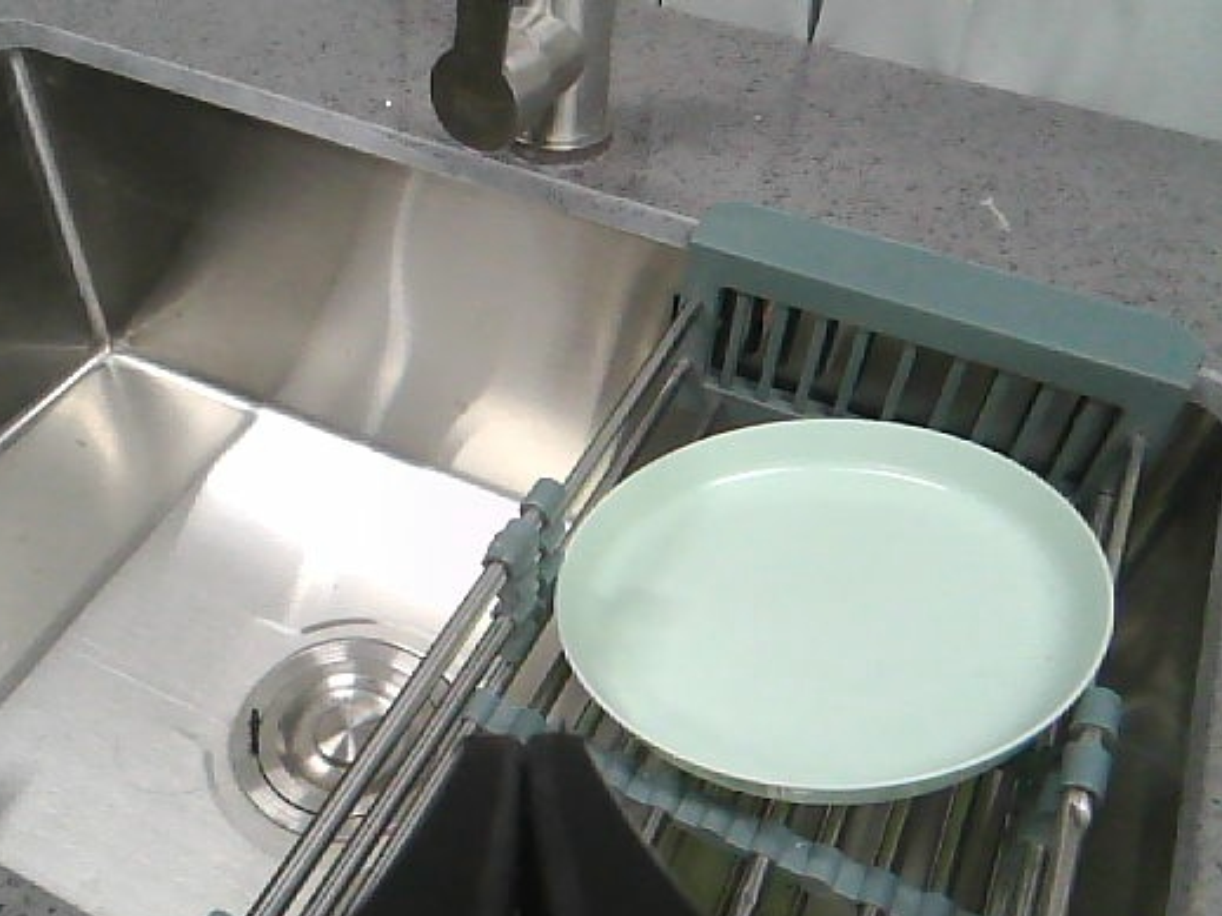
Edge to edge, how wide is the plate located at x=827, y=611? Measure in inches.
approx. 7.0 inches

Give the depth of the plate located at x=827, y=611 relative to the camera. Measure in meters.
approx. 0.417 meters

